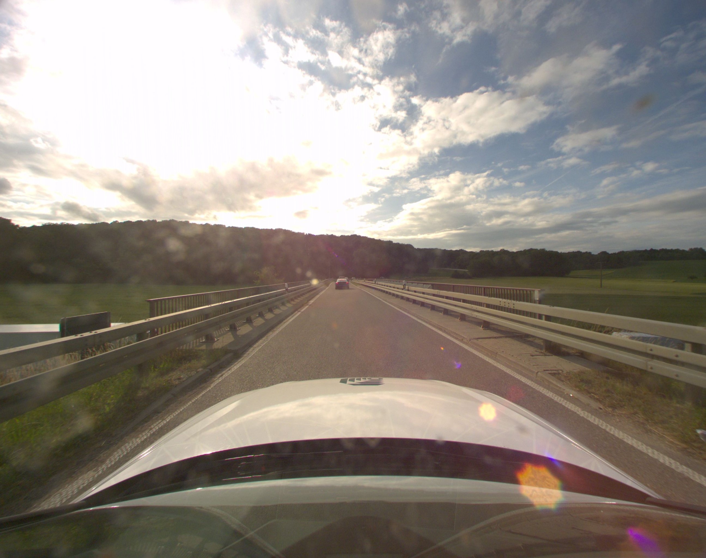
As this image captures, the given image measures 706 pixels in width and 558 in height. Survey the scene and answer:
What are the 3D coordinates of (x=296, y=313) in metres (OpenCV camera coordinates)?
(-2.55, 1.46, 10.90)

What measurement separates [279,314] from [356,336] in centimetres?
452

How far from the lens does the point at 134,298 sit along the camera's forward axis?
205 feet

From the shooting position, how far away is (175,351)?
5226mm

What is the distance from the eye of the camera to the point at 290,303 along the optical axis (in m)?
14.1

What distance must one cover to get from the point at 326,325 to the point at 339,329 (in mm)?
752

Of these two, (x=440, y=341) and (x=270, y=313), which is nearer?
(x=440, y=341)

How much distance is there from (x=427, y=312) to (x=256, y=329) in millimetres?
5760

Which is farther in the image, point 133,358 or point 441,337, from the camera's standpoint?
point 441,337

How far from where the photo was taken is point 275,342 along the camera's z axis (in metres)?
6.07

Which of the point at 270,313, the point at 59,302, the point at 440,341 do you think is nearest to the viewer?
the point at 440,341

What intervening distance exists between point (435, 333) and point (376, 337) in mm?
1539

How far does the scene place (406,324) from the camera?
7.71m

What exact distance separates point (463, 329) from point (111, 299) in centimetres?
7928

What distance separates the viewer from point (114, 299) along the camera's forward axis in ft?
197

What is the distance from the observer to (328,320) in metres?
9.01

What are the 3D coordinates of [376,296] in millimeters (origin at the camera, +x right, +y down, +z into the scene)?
(1313, 1321, 18277)

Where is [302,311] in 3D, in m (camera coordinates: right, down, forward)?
(-2.42, 1.46, 11.57)

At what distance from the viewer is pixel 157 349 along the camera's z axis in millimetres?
3998

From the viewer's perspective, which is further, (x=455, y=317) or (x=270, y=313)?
(x=270, y=313)

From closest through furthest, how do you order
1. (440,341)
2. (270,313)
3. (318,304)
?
1. (440,341)
2. (270,313)
3. (318,304)

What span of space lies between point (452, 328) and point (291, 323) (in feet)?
16.3

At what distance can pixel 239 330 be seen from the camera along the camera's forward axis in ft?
22.7
